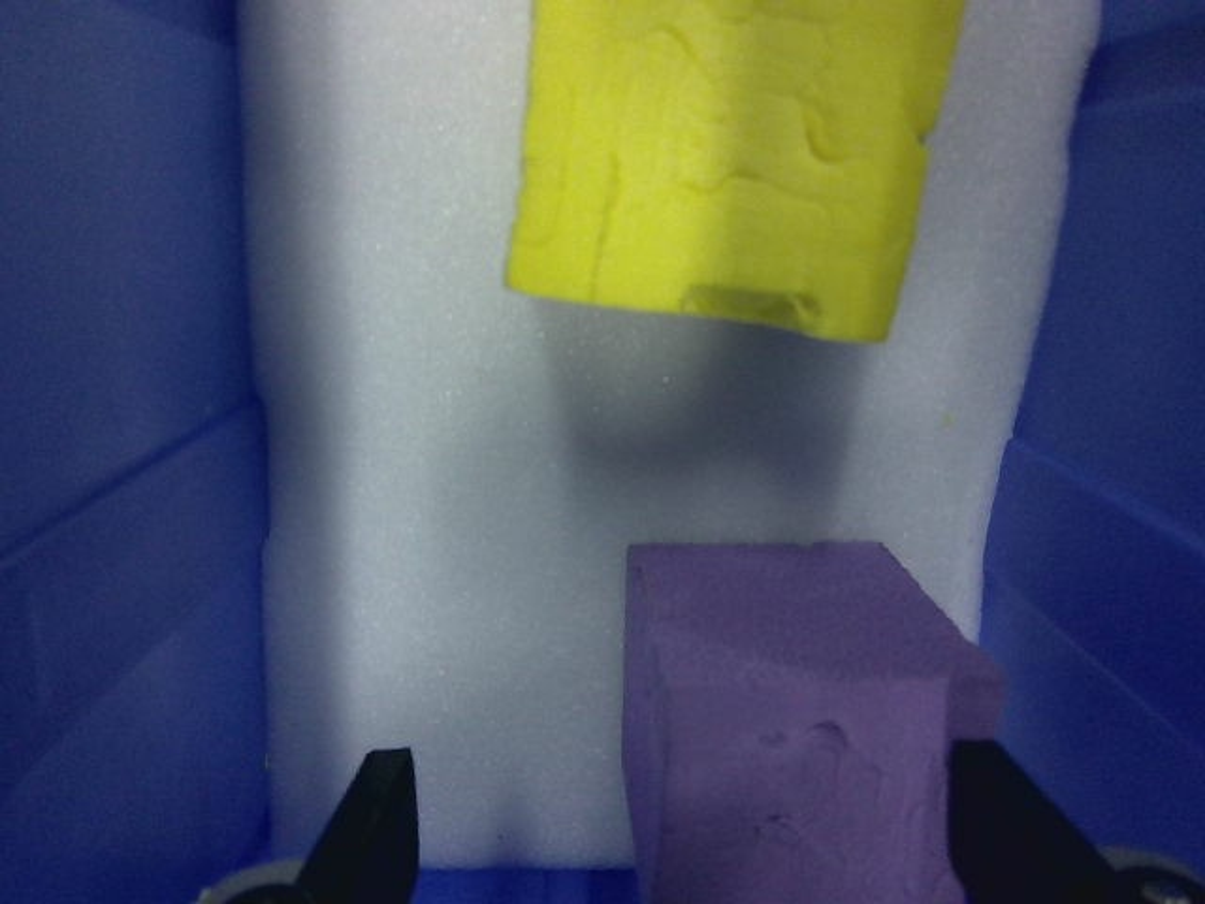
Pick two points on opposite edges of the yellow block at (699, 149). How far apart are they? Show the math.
Real size ≈ 5.7 cm
Edges: (525, 132), (923, 173)
Size in pixels = √((923 - 525)² + (173 - 132)²) = 400 px
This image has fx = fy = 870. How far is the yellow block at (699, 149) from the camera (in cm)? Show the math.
Depth = focal length × real size / size in pixels = 870 × 5.7 / 400 = 12.4 cm
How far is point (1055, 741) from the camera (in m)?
0.180
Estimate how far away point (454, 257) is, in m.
0.181
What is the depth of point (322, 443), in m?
0.191
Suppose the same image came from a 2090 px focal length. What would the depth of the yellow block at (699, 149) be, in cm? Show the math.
Depth = focal length × real size / size in pixels = 2090 × 5.7 / 400 = 29.8 cm
